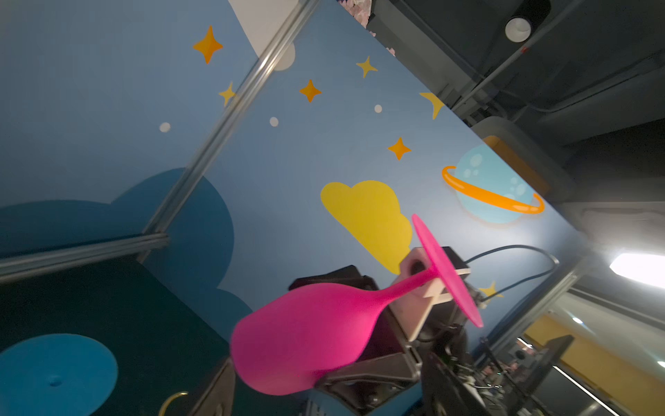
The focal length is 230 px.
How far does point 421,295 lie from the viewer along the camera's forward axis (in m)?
0.199

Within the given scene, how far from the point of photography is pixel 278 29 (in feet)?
2.053

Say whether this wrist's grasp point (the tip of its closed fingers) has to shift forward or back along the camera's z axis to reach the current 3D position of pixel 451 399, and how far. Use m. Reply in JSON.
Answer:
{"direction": "back", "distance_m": 0.024}

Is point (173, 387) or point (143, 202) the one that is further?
point (143, 202)

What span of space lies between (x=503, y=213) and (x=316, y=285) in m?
0.728

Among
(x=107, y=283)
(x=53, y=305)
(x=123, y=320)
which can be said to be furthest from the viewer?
(x=107, y=283)

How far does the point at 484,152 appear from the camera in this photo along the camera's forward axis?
0.664 meters

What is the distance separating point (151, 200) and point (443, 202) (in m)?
0.842

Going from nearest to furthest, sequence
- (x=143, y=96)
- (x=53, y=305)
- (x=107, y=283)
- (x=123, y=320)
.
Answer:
(x=143, y=96)
(x=53, y=305)
(x=123, y=320)
(x=107, y=283)

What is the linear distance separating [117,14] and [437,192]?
74.0cm

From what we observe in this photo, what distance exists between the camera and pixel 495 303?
717mm

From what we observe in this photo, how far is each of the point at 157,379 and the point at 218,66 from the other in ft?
2.220

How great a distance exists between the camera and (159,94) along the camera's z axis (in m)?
0.470

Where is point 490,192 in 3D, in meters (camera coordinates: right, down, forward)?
(0.474, -0.104, 0.678)

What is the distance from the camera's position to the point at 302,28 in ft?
2.132

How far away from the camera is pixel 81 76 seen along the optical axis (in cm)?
35.0

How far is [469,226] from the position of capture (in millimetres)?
693

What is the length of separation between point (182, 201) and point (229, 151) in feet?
0.680

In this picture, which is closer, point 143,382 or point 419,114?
point 143,382

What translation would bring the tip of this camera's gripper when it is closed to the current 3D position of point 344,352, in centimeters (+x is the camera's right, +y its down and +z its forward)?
(1.3, 2.7, 6.9)

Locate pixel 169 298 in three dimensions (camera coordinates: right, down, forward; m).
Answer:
(-0.476, 0.188, 0.707)

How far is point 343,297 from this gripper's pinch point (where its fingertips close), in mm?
78

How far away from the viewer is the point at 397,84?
654 mm

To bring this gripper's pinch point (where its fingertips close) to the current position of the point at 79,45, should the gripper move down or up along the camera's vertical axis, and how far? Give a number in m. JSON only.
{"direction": "up", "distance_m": 0.293}

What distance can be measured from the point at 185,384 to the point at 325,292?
58.6 cm

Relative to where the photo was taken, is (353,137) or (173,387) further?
(353,137)

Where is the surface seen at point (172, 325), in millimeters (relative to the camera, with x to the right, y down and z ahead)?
(-429, 240, 648)
